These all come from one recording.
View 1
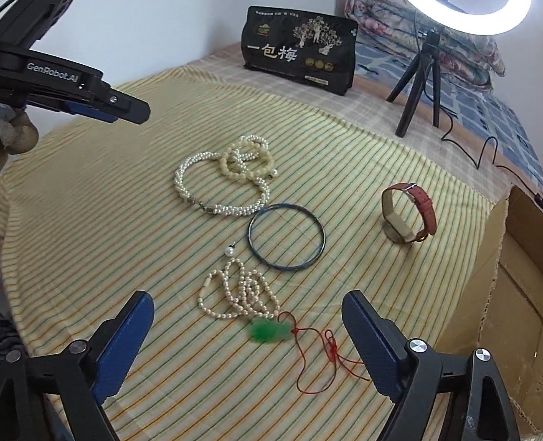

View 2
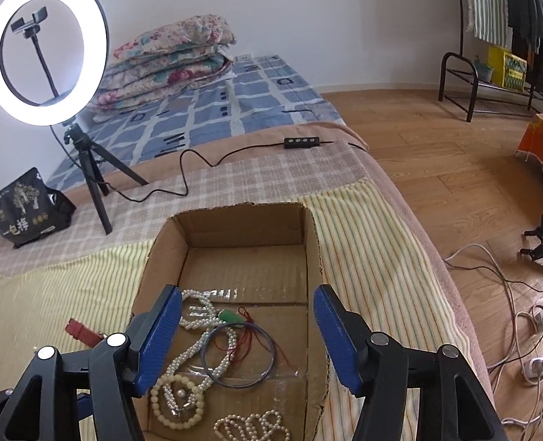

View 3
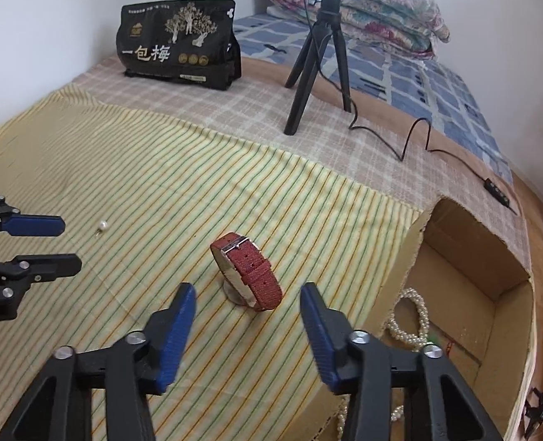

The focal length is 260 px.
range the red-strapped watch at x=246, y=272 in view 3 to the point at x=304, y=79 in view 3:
262 mm.
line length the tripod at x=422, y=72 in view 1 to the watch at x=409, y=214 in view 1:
260 mm.
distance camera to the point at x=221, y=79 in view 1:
429 mm.
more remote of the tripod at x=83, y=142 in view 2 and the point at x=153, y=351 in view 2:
The tripod at x=83, y=142 in view 2.
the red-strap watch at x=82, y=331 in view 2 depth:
209 mm.
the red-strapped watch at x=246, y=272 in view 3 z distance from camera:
152 mm.
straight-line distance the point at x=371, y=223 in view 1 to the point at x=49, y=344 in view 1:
322 mm.
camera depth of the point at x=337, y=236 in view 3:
235 mm.
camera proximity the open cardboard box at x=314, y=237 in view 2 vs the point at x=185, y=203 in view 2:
The open cardboard box at x=314, y=237 in view 2.
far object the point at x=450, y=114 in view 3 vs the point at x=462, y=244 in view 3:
The point at x=450, y=114 in view 3.
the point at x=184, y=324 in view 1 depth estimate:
174 mm.
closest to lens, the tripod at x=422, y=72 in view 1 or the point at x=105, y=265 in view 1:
The point at x=105, y=265 in view 1.
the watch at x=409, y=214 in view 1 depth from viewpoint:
256 mm.
